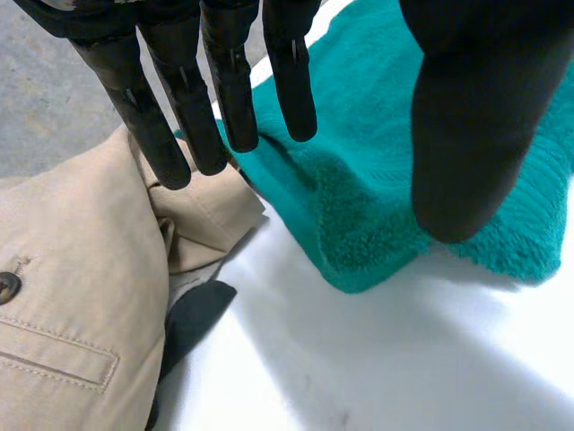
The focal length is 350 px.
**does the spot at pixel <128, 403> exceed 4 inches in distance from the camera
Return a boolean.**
True

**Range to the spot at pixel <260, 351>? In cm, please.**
It's 18.5 centimeters away.

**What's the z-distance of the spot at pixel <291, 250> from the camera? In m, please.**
Looks like 0.224 meters.

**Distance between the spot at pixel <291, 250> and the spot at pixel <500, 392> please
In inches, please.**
The distance is about 5.2 inches.

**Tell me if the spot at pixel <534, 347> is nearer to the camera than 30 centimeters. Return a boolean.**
True

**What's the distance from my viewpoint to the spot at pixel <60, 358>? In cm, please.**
The camera is 14.9 centimeters from the spot at pixel <60, 358>.

